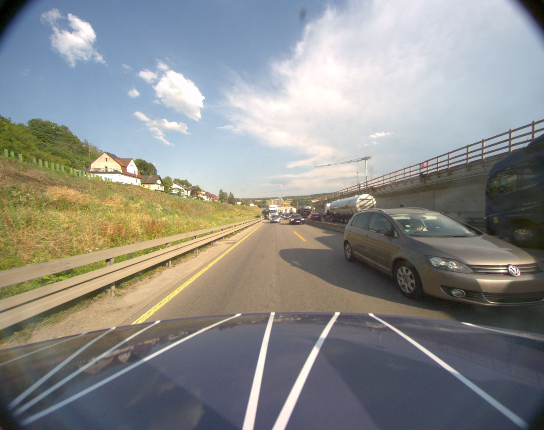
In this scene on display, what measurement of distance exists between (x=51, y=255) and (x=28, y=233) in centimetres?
77

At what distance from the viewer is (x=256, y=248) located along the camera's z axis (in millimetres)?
9291

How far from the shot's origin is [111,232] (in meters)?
7.90

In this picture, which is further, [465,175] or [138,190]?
[138,190]

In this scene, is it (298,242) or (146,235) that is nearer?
(146,235)

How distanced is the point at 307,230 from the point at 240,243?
8766mm

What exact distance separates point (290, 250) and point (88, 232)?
771 centimetres

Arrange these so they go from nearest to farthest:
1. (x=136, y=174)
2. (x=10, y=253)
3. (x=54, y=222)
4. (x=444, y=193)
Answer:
1. (x=10, y=253)
2. (x=54, y=222)
3. (x=444, y=193)
4. (x=136, y=174)

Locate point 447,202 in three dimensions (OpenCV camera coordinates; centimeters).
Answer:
(1647, -141, 1806)

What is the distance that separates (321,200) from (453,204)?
4619 cm

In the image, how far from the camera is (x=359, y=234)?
4838 millimetres

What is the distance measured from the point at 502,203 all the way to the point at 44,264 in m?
15.2

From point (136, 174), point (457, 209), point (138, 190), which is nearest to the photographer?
point (457, 209)

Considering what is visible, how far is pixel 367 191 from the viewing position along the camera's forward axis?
31.2 m

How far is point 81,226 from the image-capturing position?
6.79 metres

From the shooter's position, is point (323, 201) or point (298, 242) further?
point (323, 201)

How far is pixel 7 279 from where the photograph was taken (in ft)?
13.9

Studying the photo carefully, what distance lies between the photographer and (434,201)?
19568 millimetres

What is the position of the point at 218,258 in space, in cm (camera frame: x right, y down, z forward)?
(-212, 160, 747)

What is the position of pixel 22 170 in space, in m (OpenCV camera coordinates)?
(-15.73, -2.95, 12.02)

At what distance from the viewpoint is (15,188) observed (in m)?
9.63

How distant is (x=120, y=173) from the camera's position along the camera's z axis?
56.6m

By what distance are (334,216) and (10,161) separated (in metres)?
31.0
